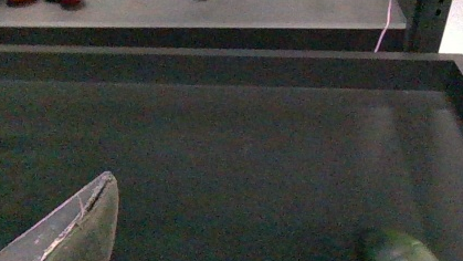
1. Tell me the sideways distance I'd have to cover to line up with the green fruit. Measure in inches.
right: 5.4
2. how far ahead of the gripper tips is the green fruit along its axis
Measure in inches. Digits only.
10.3
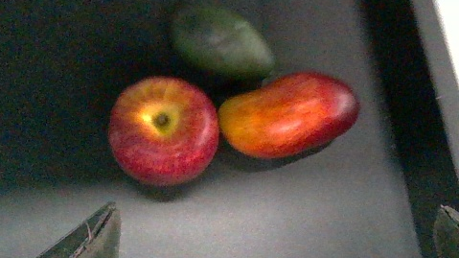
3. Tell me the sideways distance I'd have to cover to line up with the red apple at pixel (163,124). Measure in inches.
left: 2.5
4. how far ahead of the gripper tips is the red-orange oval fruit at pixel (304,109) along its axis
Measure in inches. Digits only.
7.7
